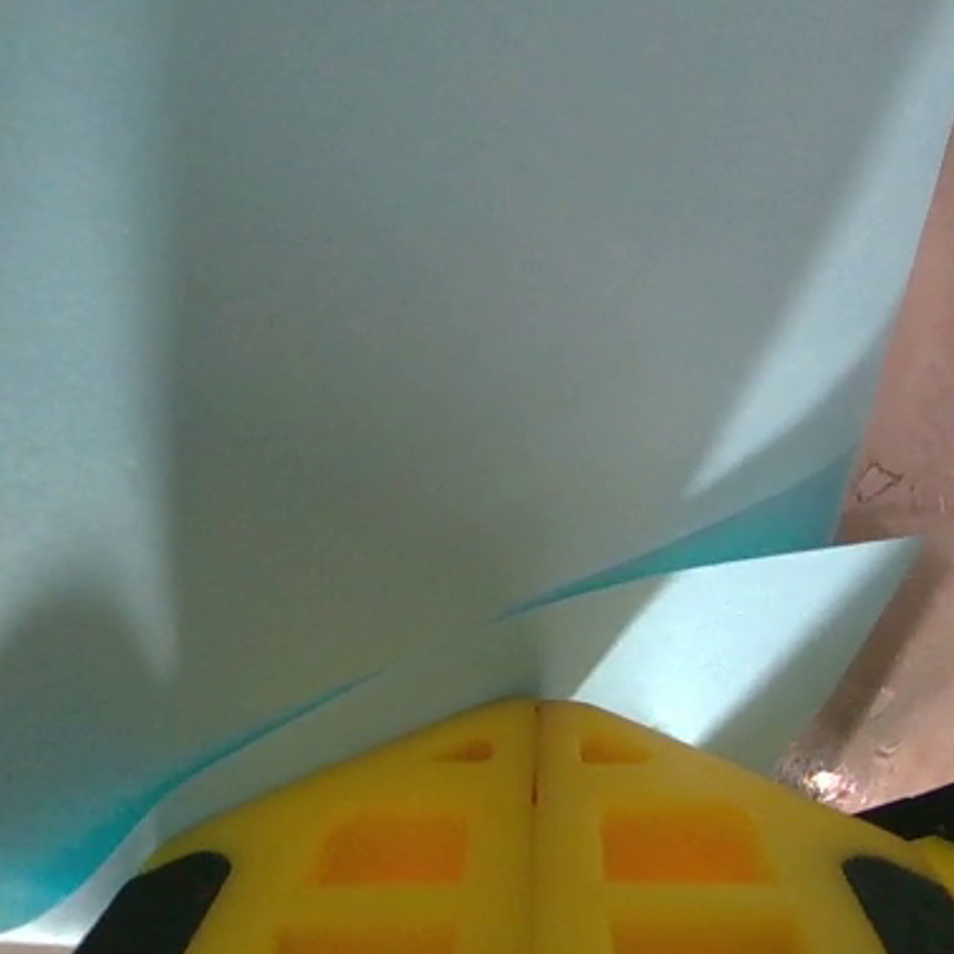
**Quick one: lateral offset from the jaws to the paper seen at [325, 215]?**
12 mm left, roughly.

